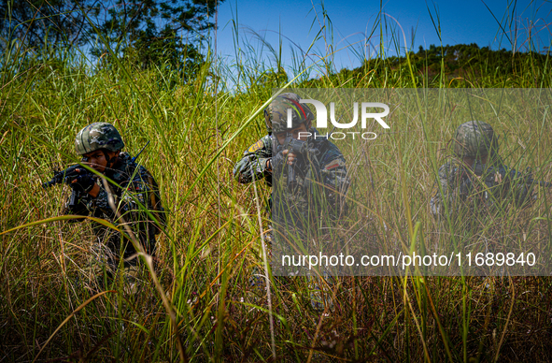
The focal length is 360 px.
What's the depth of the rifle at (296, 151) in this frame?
1.90m
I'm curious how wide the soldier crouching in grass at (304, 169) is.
0.58m
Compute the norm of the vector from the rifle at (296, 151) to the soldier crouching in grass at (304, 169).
0.11m
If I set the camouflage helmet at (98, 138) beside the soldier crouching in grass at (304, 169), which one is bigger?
the soldier crouching in grass
